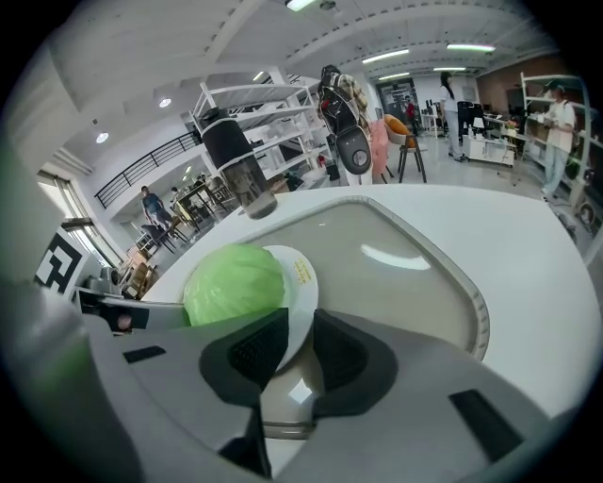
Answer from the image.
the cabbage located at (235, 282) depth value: 4.4 in
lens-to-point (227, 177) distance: 10.7 in
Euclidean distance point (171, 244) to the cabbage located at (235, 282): 141.0 in
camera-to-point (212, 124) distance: 8.0 in
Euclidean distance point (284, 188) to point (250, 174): 75.1 in
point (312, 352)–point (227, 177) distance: 12.9 in
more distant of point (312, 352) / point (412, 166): point (412, 166)
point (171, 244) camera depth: 96.7 in
